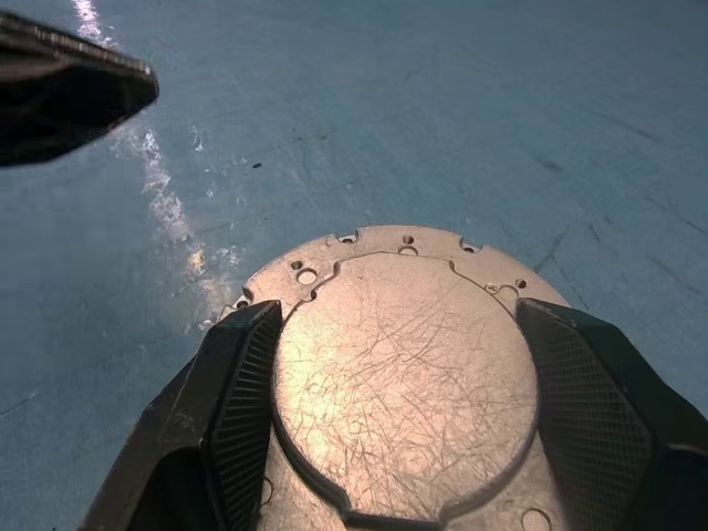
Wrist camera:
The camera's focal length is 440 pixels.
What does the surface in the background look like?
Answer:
It is a blue, scuffed surface with some pale worn marks.
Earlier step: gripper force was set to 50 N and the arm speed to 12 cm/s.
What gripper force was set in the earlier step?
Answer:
The gripper force was set to 50 N.
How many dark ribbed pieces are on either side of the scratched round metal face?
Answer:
Two, one on each side
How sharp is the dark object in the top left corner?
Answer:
Slightly blurry
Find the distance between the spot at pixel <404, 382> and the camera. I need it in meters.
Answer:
0.090
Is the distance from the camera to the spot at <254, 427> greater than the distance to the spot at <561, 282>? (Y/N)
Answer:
N
